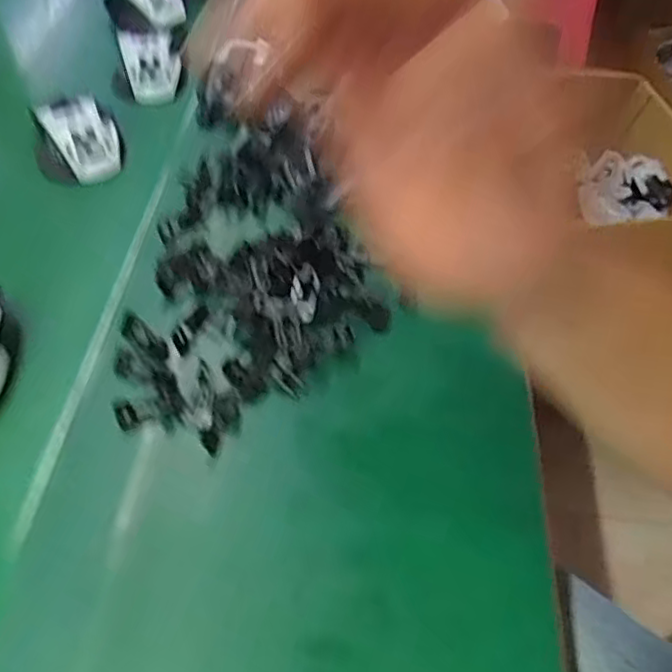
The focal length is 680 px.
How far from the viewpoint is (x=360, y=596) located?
1.217 ft

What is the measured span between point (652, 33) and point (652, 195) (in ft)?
1.91

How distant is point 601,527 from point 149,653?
906mm

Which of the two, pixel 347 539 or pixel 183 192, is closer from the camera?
pixel 347 539

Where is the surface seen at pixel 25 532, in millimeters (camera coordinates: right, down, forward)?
(-180, 114, 393)

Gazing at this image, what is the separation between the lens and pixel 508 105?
1206 mm

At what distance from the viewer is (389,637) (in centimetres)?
35.8

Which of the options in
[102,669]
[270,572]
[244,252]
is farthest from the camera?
[244,252]

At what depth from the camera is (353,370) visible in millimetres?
461

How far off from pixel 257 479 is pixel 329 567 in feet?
0.23

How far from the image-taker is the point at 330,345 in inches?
18.41

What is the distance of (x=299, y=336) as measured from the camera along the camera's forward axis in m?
0.47

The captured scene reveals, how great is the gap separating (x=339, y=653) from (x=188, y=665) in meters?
0.08

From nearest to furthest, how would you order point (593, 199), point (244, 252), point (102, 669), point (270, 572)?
1. point (102, 669)
2. point (270, 572)
3. point (244, 252)
4. point (593, 199)

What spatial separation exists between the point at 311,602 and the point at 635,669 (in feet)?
0.71

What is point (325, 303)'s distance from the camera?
48.3cm

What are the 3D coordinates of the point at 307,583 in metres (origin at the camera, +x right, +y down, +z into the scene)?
(-0.016, 0.136, 0.374)

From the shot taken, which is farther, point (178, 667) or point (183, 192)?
point (183, 192)

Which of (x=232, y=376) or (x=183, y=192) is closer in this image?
(x=232, y=376)

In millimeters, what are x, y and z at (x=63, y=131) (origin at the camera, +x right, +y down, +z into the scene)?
(-227, -170, 566)

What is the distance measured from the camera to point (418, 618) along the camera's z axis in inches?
14.30

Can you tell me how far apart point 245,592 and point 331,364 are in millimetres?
160

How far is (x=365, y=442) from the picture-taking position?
43.6 centimetres
